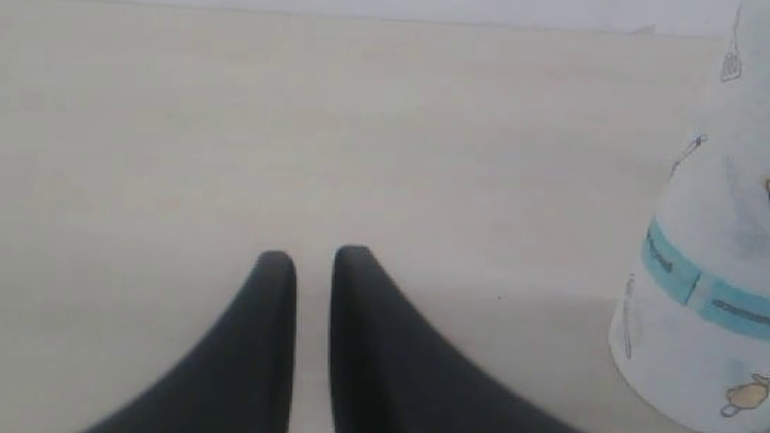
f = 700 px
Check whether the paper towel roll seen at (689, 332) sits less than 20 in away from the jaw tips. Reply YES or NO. YES
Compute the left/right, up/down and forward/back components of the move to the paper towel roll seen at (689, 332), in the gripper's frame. 6.2 in to the right, 4.3 in down, 6.0 in forward
